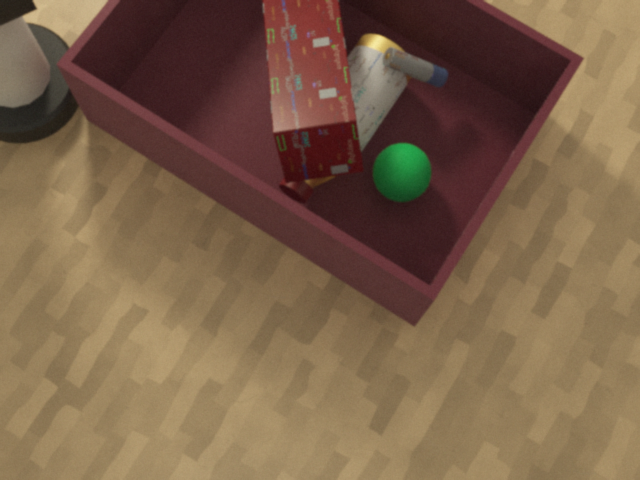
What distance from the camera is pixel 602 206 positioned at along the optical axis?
2.875ft

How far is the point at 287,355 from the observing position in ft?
2.712

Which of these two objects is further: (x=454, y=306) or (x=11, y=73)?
(x=454, y=306)

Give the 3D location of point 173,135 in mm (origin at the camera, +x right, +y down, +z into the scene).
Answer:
(-124, -88, 754)

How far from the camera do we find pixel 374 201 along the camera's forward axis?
0.867 metres

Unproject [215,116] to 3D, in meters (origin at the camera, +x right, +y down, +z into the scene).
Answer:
(-0.104, -0.123, 0.886)

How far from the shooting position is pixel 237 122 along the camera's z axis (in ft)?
2.903

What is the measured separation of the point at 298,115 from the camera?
73.7 cm

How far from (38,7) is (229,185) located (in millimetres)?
313

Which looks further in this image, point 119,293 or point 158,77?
point 158,77

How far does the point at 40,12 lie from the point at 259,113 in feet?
0.825

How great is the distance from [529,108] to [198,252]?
1.177 feet

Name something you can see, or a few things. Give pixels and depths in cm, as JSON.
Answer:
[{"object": "box", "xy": [310, 90], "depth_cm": 75.2}, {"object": "battery", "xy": [414, 67], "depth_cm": 83.3}]

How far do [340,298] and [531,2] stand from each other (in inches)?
14.84

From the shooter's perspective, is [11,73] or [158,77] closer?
[11,73]

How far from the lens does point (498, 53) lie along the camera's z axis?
2.761 feet

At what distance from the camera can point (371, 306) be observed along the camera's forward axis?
2.761 feet

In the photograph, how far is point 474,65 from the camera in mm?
885
